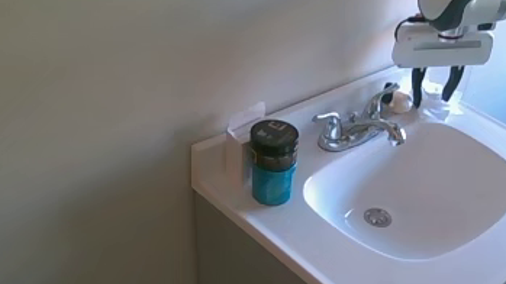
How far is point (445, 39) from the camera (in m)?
1.06
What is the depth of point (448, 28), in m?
0.91
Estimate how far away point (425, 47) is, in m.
1.08
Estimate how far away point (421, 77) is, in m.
1.13
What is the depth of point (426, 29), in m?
1.06
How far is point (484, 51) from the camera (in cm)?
111.2
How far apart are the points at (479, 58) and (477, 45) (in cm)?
2.8
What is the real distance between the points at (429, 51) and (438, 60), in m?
0.03
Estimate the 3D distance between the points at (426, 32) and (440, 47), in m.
0.04
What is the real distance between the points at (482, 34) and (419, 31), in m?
0.12
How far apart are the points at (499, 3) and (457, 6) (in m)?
0.09
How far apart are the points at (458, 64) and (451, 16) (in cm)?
24.4
